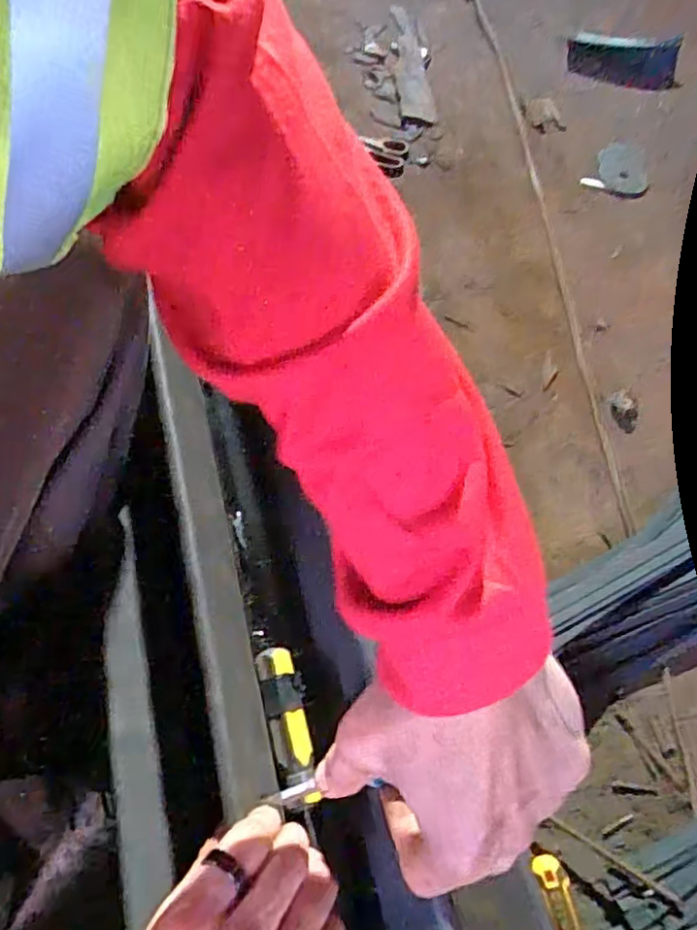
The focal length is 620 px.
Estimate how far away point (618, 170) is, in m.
1.006
